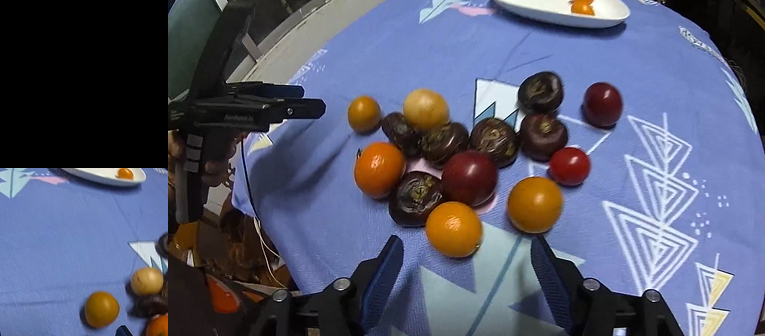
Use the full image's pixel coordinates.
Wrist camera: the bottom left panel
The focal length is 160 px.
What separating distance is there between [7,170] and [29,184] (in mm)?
97

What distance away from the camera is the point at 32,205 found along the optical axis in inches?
9.84

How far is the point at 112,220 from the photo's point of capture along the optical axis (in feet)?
0.874

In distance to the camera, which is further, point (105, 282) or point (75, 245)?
point (75, 245)

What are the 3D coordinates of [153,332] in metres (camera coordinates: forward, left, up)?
(0.141, -0.077, -0.080)

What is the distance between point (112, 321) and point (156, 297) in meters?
0.058

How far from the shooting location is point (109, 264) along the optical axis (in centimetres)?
21.2

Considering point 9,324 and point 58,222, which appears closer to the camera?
point 9,324

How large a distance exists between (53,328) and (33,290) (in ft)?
0.159

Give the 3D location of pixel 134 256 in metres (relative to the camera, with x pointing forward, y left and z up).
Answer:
(0.233, -0.076, -0.004)

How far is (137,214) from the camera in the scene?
298 mm

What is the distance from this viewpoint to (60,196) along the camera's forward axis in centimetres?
27.8

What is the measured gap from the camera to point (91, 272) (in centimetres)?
19.8

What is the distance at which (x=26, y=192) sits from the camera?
0.268m

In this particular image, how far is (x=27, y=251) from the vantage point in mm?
195

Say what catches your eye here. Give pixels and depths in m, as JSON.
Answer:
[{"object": "yellow-orange fruit", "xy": [102, 309], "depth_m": 0.141}, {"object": "blue patterned tablecloth", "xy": [21, 245], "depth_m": 0.199}]

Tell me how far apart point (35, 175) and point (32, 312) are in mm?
294

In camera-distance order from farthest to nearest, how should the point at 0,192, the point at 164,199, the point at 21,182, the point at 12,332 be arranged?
the point at 164,199, the point at 21,182, the point at 0,192, the point at 12,332
